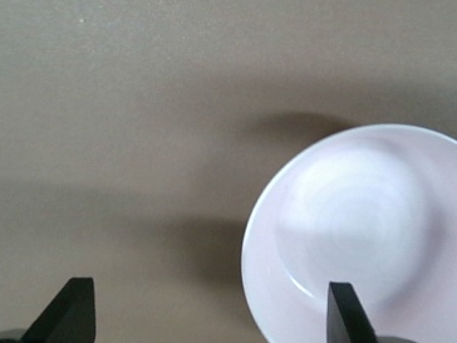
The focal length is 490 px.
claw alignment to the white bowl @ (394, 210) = 3 inches to the right, 1 inch up
